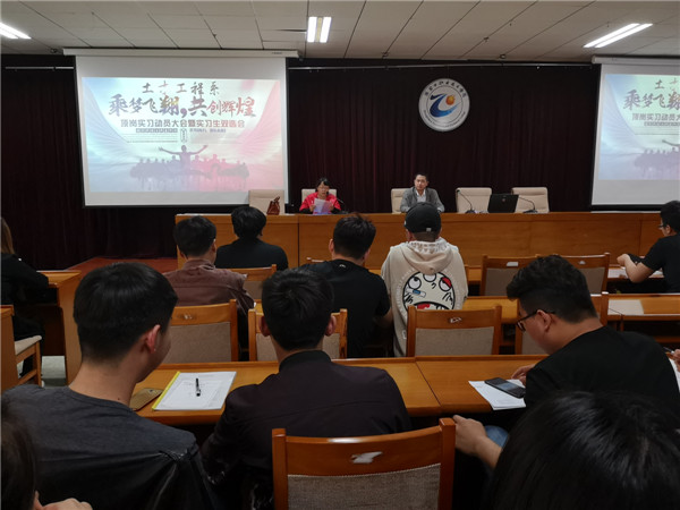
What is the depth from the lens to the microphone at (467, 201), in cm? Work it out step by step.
Opposite edges: (459, 188), (459, 212)
Real span across the line of sight ≈ 31.6 cm
Span in the image = 212 - 188 = 24 px
Focal length ≈ 530 px
Depth = focal length * real span / span in the image = 530 * 31.6 / 24 = 697.8 cm
